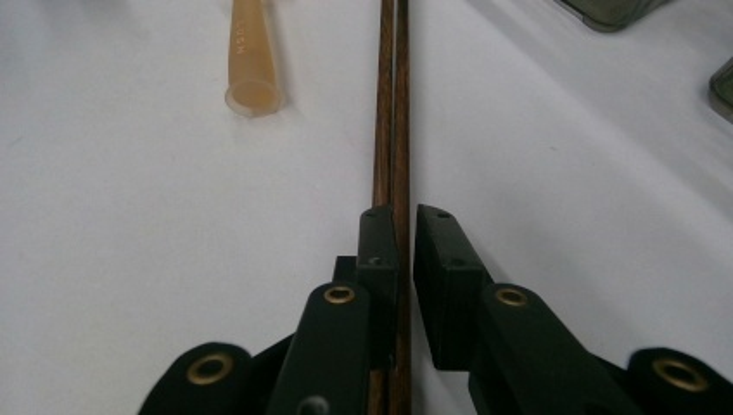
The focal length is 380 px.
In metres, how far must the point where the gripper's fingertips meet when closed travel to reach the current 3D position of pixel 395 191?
0.013

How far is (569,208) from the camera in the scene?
0.126 metres

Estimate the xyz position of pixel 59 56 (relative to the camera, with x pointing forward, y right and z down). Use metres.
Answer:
(0.184, -0.151, -0.075)

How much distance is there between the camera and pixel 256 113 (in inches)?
6.08

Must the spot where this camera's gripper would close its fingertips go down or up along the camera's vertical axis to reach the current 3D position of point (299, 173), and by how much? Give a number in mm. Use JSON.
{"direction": "up", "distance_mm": 19}

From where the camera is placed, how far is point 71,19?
19.5 centimetres

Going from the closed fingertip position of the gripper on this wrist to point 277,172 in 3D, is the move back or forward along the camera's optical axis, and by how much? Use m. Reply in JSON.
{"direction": "forward", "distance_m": 0.031}

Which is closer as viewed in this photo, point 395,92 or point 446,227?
point 446,227

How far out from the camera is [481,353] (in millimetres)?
65

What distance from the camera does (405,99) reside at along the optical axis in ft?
0.472

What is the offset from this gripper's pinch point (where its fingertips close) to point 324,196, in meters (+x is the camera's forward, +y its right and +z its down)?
(0.025, -0.024, -0.011)

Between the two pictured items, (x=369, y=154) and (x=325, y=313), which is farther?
(x=369, y=154)

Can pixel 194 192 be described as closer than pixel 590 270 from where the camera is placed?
No

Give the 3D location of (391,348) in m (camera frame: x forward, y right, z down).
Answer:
(0.072, 0.005, 0.027)

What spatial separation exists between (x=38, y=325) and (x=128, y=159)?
67mm

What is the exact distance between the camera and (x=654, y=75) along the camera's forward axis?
144 mm

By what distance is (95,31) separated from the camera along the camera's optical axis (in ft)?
0.622

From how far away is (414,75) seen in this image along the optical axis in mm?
156

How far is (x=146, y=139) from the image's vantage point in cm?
15.7

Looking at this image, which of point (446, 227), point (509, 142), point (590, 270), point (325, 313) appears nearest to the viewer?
point (325, 313)

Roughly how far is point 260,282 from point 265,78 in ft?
0.253

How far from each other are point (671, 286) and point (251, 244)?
134mm

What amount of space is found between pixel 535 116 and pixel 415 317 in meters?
0.093

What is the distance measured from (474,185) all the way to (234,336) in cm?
9.5

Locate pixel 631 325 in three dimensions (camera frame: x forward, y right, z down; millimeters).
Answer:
(109, 78, 35)

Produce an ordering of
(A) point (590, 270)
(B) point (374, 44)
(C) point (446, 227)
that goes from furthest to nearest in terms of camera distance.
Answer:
(B) point (374, 44) > (A) point (590, 270) > (C) point (446, 227)

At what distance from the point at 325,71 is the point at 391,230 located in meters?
0.103
